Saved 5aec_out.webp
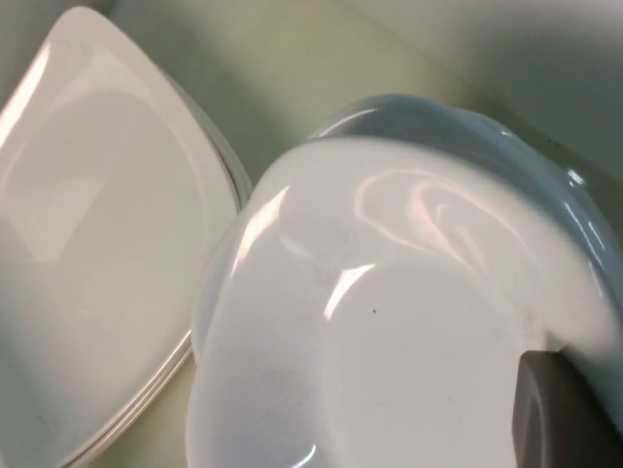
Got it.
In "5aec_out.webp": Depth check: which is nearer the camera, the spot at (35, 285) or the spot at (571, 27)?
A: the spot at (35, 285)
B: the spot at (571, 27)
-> B
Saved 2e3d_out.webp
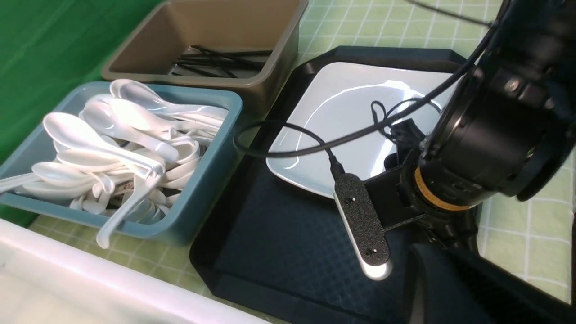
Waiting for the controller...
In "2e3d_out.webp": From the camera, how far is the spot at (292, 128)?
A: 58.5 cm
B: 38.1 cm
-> A
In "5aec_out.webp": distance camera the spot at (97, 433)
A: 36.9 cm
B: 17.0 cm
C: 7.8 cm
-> A
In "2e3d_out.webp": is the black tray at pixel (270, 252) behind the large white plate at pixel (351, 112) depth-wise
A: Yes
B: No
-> B
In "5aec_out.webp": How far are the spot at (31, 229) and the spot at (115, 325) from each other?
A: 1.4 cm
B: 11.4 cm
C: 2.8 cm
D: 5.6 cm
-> B
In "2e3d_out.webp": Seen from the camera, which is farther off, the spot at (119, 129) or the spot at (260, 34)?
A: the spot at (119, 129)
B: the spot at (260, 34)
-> B
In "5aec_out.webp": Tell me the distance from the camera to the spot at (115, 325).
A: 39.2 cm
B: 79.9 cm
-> A
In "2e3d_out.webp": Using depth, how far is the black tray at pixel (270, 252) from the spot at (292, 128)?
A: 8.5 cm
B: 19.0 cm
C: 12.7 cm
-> B
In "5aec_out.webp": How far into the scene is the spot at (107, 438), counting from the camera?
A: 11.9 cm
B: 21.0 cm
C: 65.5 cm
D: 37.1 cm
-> D
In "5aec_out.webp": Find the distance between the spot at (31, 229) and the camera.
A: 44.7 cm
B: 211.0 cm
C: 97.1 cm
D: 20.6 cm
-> A
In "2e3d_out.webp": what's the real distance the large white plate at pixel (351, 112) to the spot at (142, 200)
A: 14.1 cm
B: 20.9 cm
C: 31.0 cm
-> C
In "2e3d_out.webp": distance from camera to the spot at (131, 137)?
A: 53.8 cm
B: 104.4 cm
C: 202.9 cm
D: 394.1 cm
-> A
